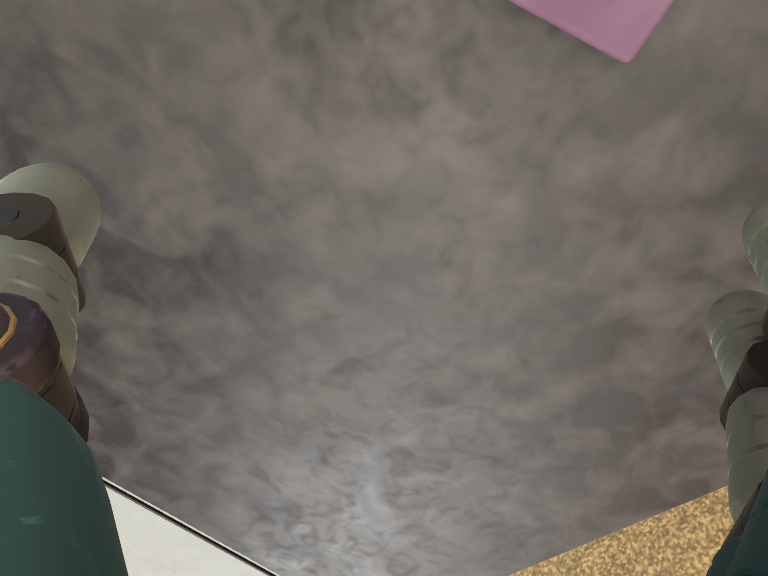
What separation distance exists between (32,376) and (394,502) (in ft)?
1.923

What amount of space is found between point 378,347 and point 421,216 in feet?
0.440

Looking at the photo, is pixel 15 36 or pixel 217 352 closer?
pixel 15 36

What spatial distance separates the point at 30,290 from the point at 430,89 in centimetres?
30.7

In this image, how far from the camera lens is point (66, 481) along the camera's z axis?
0.105 metres

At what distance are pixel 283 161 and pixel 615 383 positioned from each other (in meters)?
0.339

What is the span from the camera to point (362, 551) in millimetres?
725

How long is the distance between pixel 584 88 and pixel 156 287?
0.359 m

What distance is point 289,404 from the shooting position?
1.920ft

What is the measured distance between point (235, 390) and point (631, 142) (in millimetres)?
395

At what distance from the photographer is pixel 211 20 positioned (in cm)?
38.5

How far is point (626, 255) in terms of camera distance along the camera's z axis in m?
0.465

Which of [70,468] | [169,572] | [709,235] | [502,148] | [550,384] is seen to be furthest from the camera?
[169,572]

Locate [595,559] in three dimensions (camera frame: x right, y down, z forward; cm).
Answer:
(36.1, 46.4, 106.3)

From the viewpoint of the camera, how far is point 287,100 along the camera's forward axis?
0.412 metres

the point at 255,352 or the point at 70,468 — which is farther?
the point at 255,352

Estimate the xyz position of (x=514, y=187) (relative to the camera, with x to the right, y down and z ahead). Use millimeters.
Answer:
(92, -71, 438)

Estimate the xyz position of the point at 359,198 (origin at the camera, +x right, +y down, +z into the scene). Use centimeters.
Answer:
(-1.8, -6.5, 45.2)

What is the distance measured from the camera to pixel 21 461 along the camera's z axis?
103 mm

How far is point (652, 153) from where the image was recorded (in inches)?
16.41

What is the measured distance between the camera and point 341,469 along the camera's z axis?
638 millimetres

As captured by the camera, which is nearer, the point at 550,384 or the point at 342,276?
the point at 342,276

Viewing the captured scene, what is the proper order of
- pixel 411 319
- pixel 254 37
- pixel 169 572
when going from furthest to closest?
pixel 169 572
pixel 411 319
pixel 254 37
